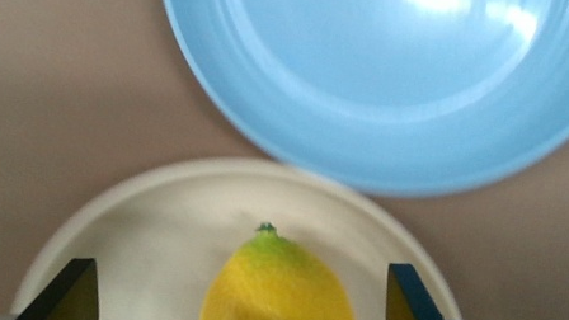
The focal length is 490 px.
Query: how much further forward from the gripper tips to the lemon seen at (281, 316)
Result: 1.1 centimetres.
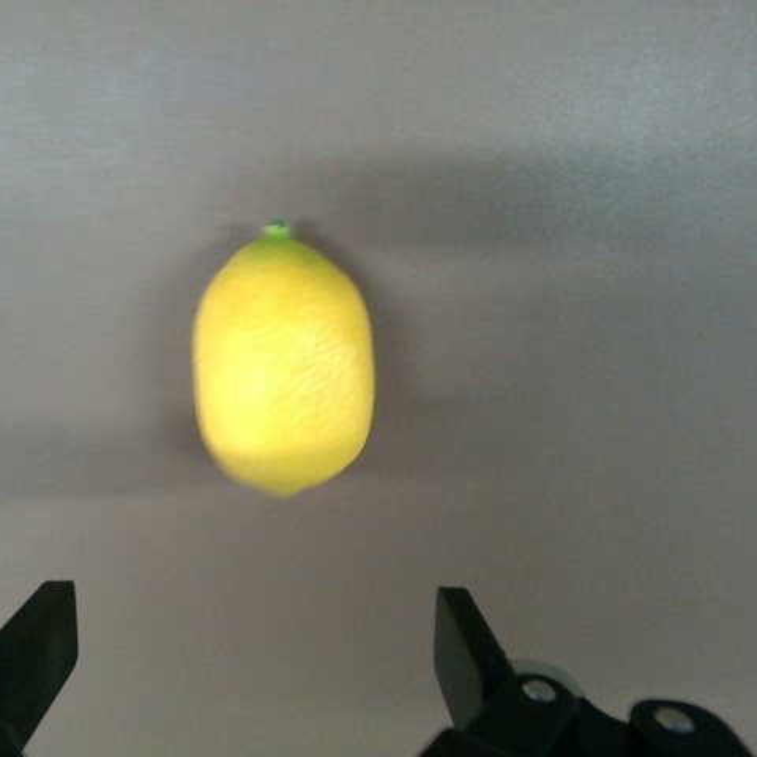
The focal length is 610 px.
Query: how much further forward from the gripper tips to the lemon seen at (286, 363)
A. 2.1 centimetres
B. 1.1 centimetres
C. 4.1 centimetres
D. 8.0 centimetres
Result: A
